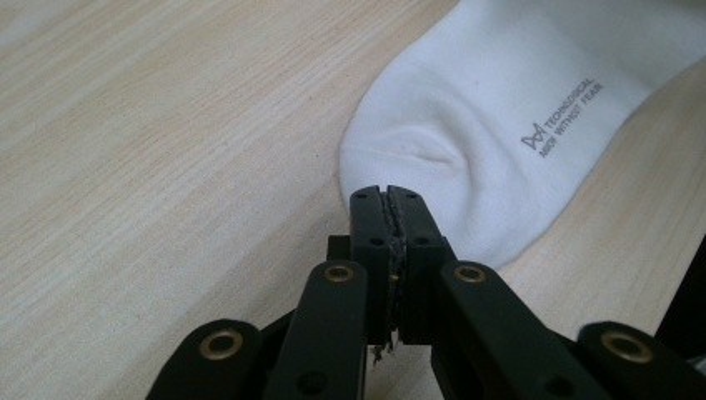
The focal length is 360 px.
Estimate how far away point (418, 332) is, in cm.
7.1
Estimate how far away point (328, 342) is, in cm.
5.1
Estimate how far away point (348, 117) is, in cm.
13.0
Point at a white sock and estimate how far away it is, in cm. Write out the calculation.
Pixel: (492, 114)
Opposite edges: (439, 24), (594, 163)
Size in pixels = √((594 - 439)² + (163 - 24)²) = 208 px
Actual size ≈ 8.0 cm
Distance = focal length · actual size / size in pixels = 360 · 8.0 / 208 = 13.8 cm
